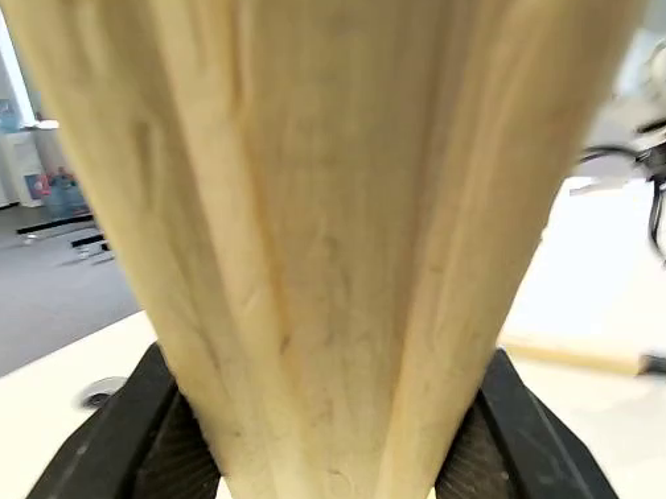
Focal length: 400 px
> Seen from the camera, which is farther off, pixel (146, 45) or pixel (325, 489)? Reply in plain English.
Pixel (325, 489) sits farther back.
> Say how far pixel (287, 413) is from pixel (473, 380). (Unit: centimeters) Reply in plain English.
Around 2.9 cm, point to point.
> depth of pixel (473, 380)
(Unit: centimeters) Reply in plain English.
Depth: 5.9 cm.
